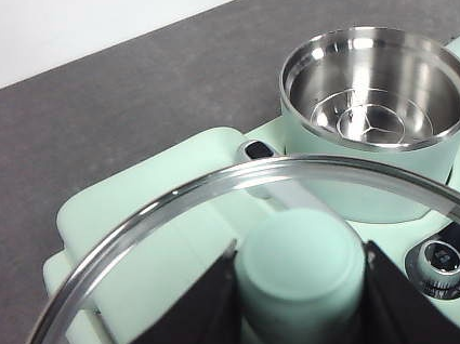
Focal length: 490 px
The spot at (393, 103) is 0.092 m above the table.
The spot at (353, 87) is 0.099 m above the table.
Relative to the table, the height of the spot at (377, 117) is 0.088 m.
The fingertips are 0.283 m off the table.
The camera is 0.391 m above the table.
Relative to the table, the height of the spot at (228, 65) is 0.000 m.
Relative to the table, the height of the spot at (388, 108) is 0.089 m.
